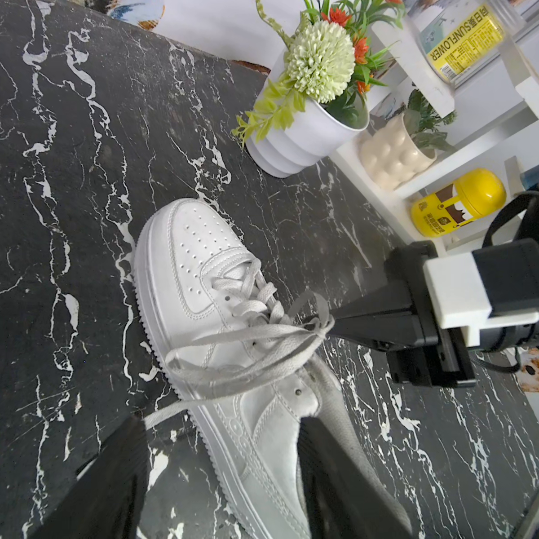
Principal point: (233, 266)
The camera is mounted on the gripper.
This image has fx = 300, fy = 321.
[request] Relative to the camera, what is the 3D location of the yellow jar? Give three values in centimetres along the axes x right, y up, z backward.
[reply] [39.5, 9.8, -47.8]
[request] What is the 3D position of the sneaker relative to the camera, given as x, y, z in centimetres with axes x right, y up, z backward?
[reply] [1.2, -6.7, -20.7]
